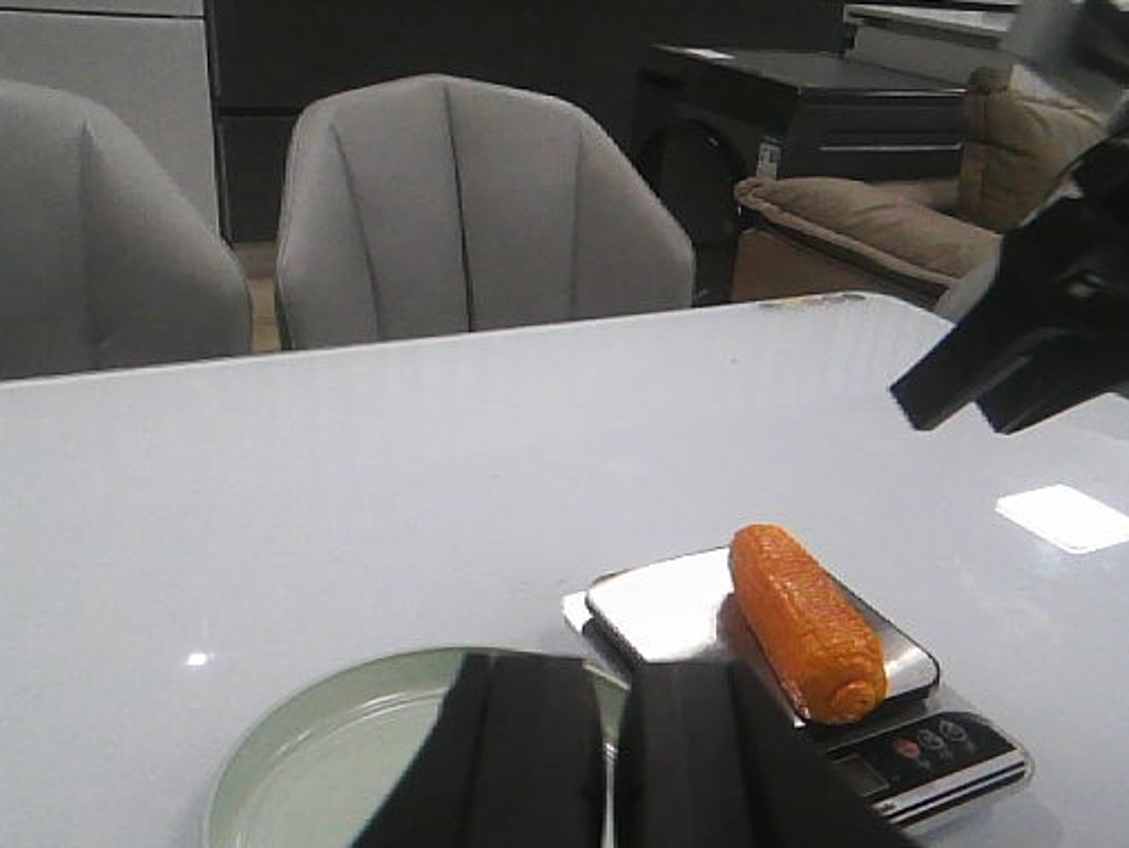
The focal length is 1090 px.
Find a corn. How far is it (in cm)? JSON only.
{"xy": [819, 646], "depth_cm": 47.2}
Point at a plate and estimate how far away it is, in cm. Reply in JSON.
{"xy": [317, 764], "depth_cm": 46.7}
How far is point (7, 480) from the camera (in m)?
0.686
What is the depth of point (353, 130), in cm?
119.1
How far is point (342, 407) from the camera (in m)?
0.822
